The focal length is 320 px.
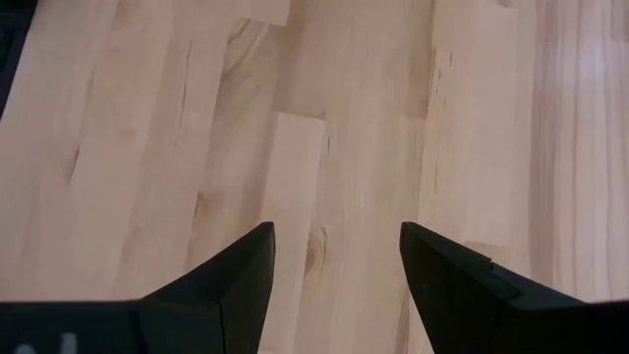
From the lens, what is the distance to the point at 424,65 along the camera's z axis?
0.297 m

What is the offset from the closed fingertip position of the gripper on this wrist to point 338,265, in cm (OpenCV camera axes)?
(1.0, 5.1, 14.9)

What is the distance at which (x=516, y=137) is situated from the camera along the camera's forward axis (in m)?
0.304

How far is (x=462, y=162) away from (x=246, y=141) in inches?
7.65

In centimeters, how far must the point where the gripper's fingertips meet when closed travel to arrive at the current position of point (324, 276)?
15.8

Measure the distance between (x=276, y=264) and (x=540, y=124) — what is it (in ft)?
0.939

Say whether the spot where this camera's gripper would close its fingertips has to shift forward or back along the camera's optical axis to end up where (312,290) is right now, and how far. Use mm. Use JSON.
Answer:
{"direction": "forward", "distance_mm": 143}

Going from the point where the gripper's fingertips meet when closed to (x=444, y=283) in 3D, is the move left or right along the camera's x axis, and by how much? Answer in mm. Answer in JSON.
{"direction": "right", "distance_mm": 22}

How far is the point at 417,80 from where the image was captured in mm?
294

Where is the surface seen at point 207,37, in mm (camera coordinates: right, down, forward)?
(-88, -119, 266)

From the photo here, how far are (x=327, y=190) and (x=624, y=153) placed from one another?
1.031 ft

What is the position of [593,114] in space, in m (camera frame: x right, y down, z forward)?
(0.288, -0.067, 0.323)

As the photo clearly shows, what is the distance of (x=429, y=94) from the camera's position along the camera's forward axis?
29.4cm

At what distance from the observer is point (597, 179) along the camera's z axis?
1.027ft

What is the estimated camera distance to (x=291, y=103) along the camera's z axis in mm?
270

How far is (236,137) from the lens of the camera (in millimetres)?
259

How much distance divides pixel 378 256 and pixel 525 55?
254mm

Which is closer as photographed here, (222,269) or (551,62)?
(222,269)

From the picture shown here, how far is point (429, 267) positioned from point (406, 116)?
0.224 metres

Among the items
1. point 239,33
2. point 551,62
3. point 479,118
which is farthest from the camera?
point 551,62

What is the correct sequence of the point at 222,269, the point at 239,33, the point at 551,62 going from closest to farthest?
the point at 222,269 → the point at 239,33 → the point at 551,62

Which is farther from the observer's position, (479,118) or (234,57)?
(479,118)

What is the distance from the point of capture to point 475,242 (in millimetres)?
282

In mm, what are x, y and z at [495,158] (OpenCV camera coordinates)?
(172, -20, 297)

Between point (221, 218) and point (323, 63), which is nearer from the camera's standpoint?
point (221, 218)

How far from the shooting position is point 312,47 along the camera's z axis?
0.921 ft

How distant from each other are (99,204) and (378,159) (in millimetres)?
223
